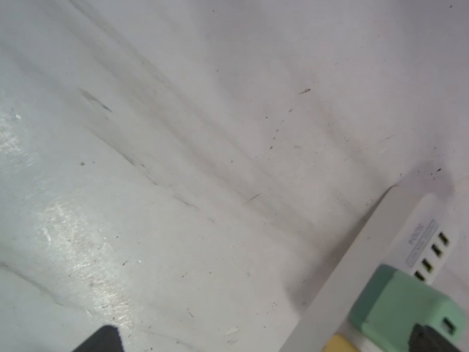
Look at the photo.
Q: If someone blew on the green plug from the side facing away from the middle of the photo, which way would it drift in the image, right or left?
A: left
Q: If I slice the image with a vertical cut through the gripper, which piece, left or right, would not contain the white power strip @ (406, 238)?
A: left
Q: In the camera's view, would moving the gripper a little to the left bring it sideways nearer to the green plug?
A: no
